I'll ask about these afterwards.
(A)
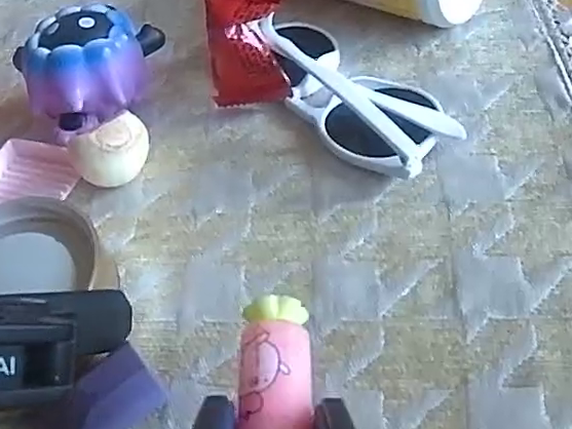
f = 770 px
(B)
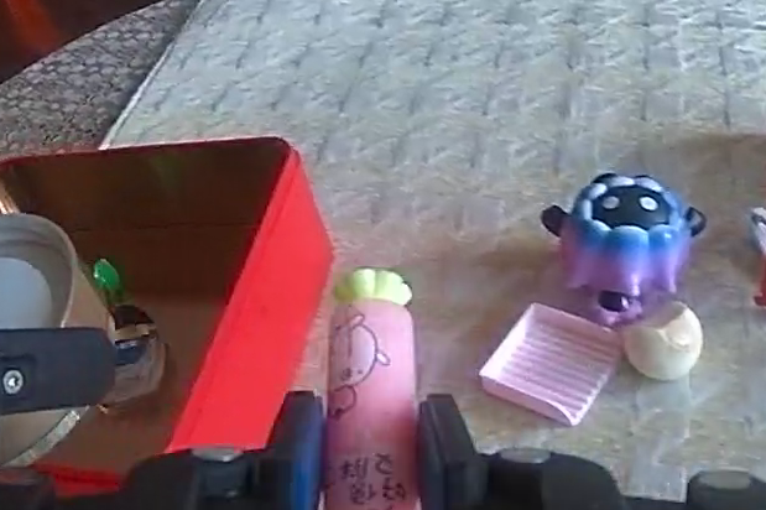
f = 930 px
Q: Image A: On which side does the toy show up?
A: left
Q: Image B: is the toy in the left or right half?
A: right
